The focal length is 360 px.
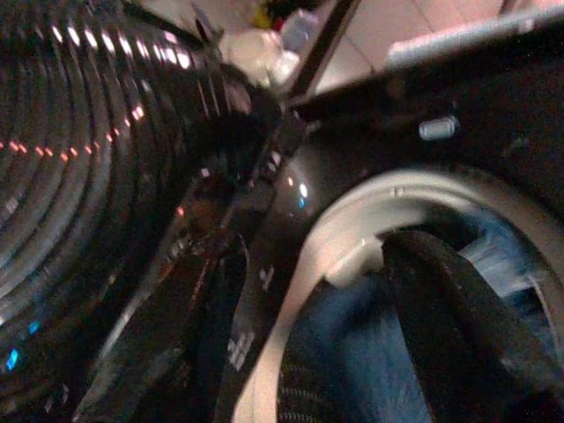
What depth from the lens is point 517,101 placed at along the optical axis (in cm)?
31.8

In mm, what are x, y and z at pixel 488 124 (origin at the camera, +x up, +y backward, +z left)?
(85, -343, -197)

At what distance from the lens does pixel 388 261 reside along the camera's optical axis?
10.2 cm

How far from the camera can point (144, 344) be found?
0.206 feet

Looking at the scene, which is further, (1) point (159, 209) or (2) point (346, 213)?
(2) point (346, 213)

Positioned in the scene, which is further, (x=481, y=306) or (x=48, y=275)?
(x=48, y=275)

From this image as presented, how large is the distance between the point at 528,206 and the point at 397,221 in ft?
0.561

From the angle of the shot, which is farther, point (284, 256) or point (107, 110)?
point (284, 256)

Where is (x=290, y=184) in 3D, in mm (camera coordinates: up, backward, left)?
(37, -479, -7)

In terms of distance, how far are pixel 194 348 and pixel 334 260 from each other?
0.421 meters

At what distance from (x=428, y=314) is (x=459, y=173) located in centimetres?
35.5

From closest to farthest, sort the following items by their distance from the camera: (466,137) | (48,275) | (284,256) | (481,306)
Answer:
(481,306) < (48,275) < (466,137) < (284,256)

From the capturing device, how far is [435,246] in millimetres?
86

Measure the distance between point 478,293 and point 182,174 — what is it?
299 mm

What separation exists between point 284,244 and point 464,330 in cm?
41.1

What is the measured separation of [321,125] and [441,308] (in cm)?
44.1

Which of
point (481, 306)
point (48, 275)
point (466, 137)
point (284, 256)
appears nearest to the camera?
point (481, 306)

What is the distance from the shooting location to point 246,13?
1.082 meters

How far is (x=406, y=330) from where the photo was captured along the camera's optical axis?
0.086 meters

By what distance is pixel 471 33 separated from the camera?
1.090ft

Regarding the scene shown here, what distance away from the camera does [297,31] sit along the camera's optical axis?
101.7 centimetres

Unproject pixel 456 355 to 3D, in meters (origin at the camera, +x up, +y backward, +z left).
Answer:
(-0.027, -0.066, -0.032)

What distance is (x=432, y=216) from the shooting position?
450 millimetres
